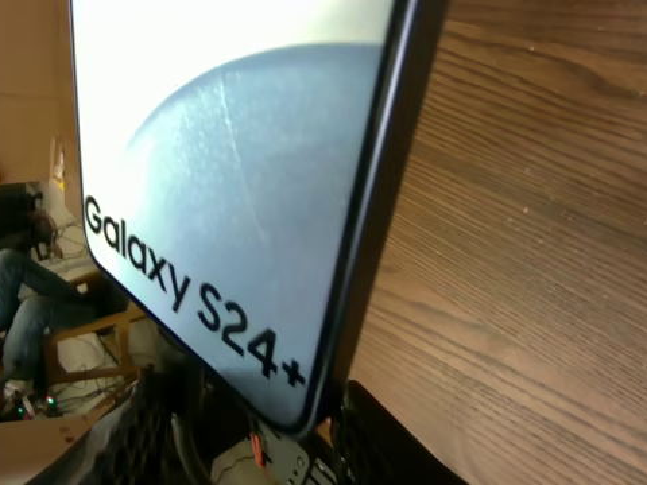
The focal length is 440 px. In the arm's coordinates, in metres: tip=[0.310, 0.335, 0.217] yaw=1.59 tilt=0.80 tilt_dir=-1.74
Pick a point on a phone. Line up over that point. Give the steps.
Phone: pixel (235, 236)
Going straight down, the gripper lands at: (551, 219)
Gap right in the picture ≈ 0.007 m, ignoring height (the point only appears left of the landing spot because of the viewpoint)
Gap up in the picture ≈ 0.041 m, ignoring height (the point only appears below the landing spot because of the viewpoint)
Picture right, in the arm's axes = (cos(yaw), sin(yaw)) = (cos(1.59), sin(1.59)) = (-0.019, 1.000)
Picture up, in the arm's axes = (-sin(yaw), cos(yaw)) = (-1.000, -0.019)
Move = gap right * picture right + gap up * picture up = 0.007 * (-0.019, 1.000) + 0.041 * (-1.000, -0.019) = (-0.041, 0.006) m
Goal = tip + move = (0.310, 0.335) + (-0.041, 0.006) = (0.269, 0.341) m
Length of the move = sqrt((-0.041)^2 + 0.006^2) = 0.041 m
Lined up before the move (within 0.02 m)? 0.041 >= 0.02, so no
